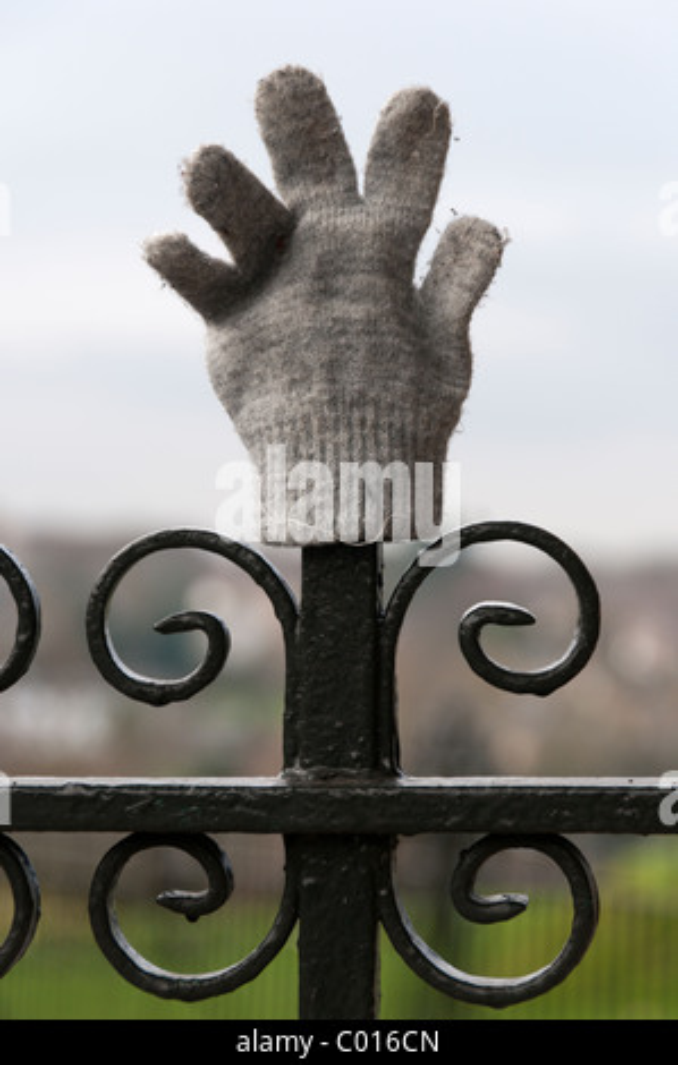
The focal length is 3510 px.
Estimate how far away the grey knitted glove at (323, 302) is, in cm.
148.4
